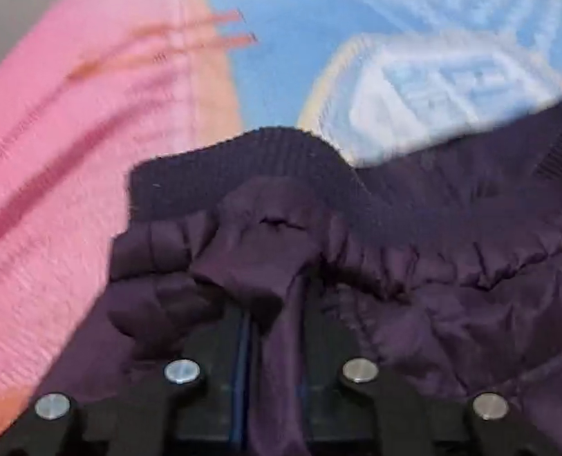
In the actual world, point 534,92 is how far from the purple jacket seen at 525,299?

32.5 cm

Any idea how far point 519,182 is from point 426,303?

12.7 cm

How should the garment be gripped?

Pinch a fold of fabric firmly.

Who is nearer to the camera, point 519,182 or the purple jacket seen at 525,299?

the purple jacket seen at 525,299

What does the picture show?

A black gripper holds a dark purple garment with a ribbed edge, lying over a colorful pink and blue printed cloth.

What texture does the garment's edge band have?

It has a ribbed knit texture.

